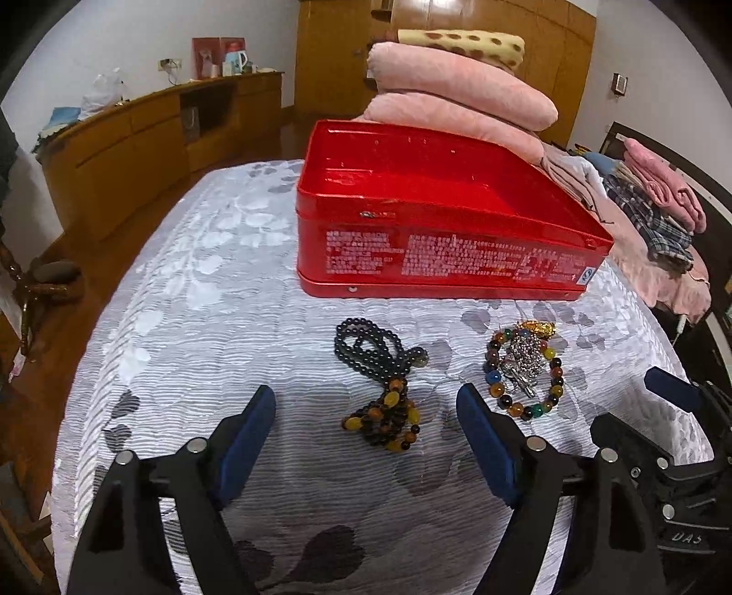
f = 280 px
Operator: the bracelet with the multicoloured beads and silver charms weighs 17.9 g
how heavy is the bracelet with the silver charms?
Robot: 17.9 g
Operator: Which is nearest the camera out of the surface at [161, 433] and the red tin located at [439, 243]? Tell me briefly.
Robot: The surface at [161, 433] is the nearer one.
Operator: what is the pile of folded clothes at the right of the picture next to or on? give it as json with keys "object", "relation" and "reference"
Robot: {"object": "pile of folded clothes", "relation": "on", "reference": "bed"}
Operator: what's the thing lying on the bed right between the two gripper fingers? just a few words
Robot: a dark beaded string, bunched up
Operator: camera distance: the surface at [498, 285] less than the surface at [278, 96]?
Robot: yes
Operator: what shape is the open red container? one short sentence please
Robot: it's a rectangular box with rounded corners.
